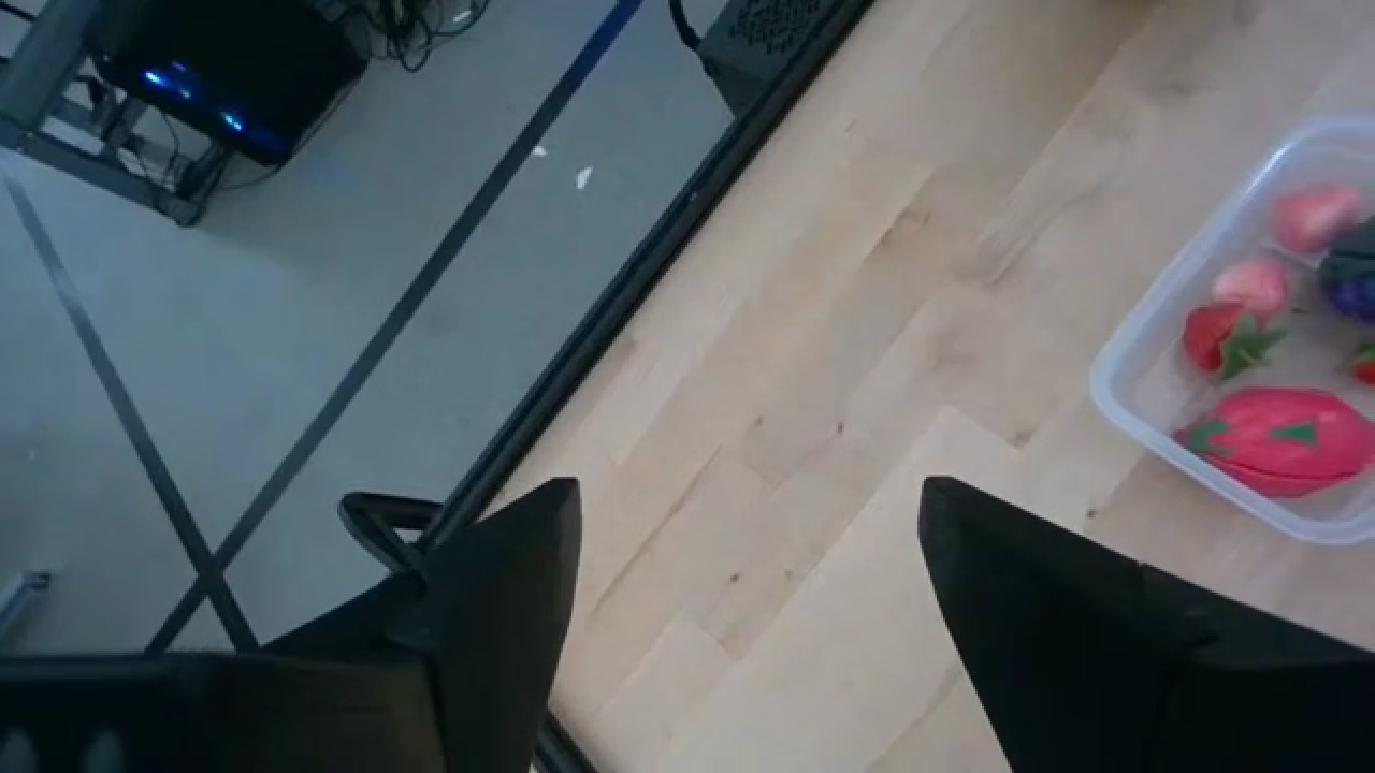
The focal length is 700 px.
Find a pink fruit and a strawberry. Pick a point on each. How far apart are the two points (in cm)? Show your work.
Pink fruit: at (1320, 211), depth ≈ 32.3 cm
Strawberry: at (1229, 340), depth ≈ 32.0 cm
Difference in the image plane ≈ 7.5 cm
Depth difference = 32.3 - 32.0 = 0.3 cm
Distance = √(difference in the image plane² + depth difference²) = √(7.5² + 0.3²) = 7.5 cm
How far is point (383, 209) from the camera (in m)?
1.932
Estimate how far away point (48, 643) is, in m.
2.098
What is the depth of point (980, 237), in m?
0.410
